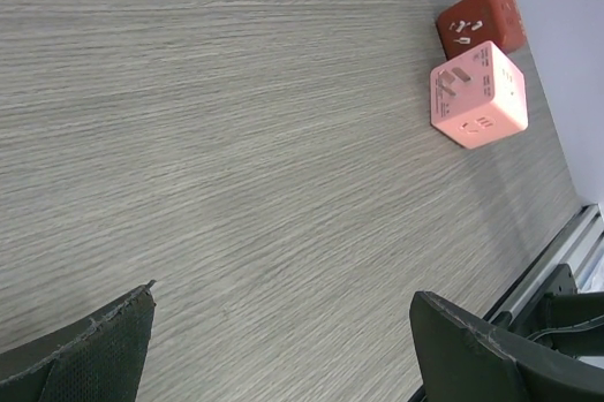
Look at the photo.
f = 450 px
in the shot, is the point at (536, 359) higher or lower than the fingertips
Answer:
lower
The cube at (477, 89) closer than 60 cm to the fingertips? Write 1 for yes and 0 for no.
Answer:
1
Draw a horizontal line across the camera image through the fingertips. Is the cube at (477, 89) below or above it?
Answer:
above
